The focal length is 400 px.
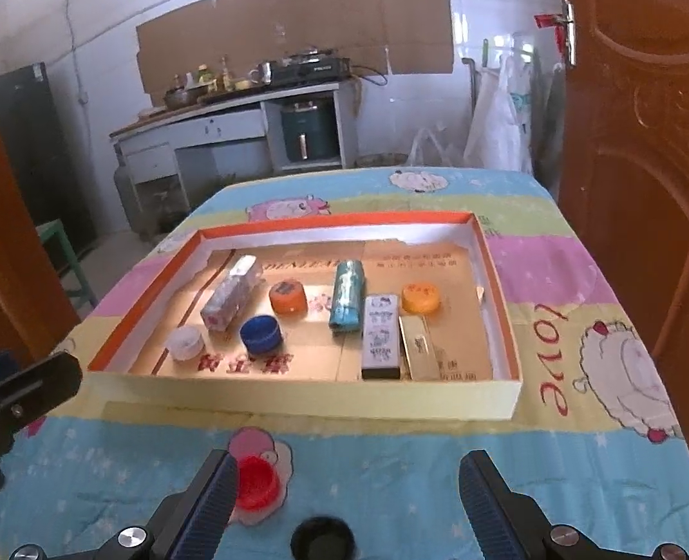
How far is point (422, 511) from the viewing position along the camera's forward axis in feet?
0.555

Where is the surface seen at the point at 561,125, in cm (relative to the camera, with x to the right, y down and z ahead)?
(84.4, -65.8, 134.0)

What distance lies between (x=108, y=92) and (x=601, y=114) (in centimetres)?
269.4

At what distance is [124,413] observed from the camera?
0.250 metres

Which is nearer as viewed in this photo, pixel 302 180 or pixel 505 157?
pixel 302 180

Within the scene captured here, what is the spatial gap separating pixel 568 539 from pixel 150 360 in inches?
12.44

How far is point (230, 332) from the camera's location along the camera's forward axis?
31.0 cm

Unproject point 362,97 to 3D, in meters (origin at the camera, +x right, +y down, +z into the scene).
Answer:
(0.087, -0.968, 1.938)

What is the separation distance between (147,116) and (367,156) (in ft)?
3.930

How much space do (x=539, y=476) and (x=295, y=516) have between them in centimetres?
13.2

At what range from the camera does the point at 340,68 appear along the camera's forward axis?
1498 mm

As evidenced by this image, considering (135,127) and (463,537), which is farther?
(135,127)

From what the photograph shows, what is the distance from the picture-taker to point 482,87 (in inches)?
56.40

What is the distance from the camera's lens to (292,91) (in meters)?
1.531

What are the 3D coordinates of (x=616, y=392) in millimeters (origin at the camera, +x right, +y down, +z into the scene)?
(182, 67, 212)

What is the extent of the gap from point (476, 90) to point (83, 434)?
2.120 m

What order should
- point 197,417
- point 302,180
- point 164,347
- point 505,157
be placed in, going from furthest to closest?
point 505,157 → point 302,180 → point 164,347 → point 197,417

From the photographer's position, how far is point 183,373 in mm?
278

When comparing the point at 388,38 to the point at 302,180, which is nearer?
the point at 302,180

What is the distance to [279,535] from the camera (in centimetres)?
16.6

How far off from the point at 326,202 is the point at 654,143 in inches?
22.54

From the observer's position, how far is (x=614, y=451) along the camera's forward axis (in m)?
0.176

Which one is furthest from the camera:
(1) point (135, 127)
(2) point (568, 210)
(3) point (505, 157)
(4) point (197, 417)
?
(1) point (135, 127)
